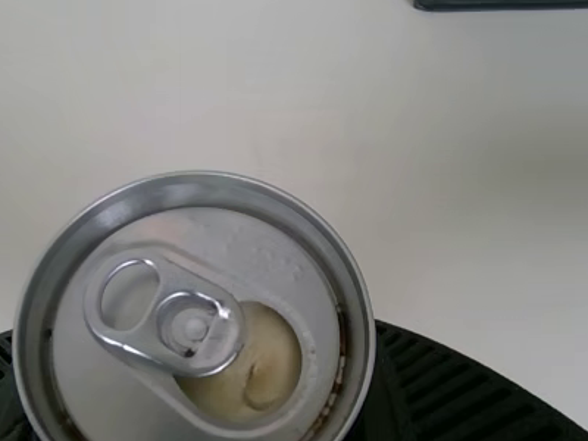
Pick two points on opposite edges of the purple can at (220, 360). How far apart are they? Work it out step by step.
Actual span ≈ 6.3 cm
Opposite edges: (37, 269), (350, 425)
Span in pixels = √((350 - 37)² + (425 - 269)²) = 350 px
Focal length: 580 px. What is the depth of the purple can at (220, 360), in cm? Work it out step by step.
Distance = focal length · actual span / span in pixels = 580 · 6.3 / 350 = 10.4 cm
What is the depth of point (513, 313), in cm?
37.2
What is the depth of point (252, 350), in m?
0.103
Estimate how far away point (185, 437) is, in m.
0.097
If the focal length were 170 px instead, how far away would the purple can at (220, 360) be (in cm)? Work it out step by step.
Distance = focal length · actual span / span in pixels = 170 · 6.3 / 350 = 3.1 cm
